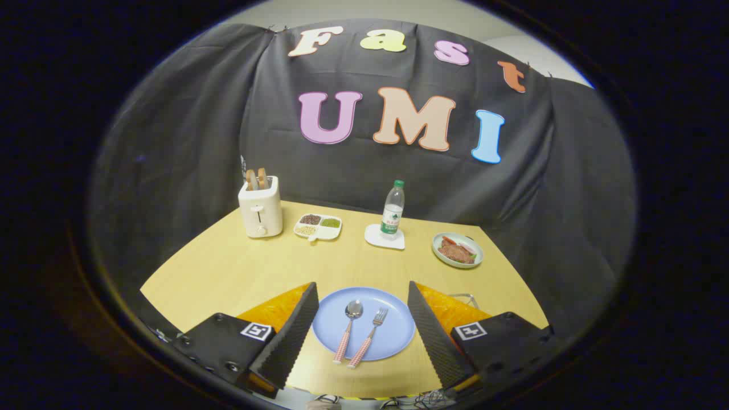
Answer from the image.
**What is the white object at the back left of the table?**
a toaster

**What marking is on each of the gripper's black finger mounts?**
a black-and-white square tag

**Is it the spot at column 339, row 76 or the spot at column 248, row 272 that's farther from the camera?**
Looks like the spot at column 339, row 76.

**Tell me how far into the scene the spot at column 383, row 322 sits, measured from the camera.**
0.289 metres.

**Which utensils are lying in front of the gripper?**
a spoon and a fork

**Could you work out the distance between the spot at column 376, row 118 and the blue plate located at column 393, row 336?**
Somewhere around 0.784 metres.

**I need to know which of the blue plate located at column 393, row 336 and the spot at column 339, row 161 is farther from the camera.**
The spot at column 339, row 161 is the more distant one.

